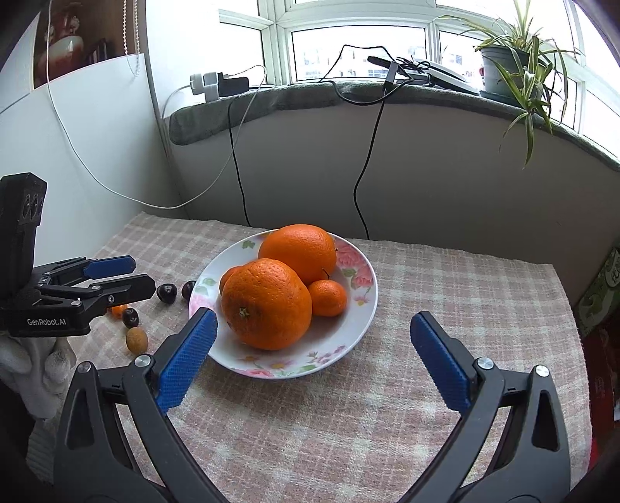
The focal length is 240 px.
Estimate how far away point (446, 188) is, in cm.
34.1
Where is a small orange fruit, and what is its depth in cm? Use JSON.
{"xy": [328, 294], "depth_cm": 19.6}
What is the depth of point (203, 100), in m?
0.43
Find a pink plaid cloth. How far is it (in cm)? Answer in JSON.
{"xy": [353, 430], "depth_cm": 13.5}
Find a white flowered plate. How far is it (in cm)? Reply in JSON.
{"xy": [328, 339], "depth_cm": 18.2}
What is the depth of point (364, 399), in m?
0.15
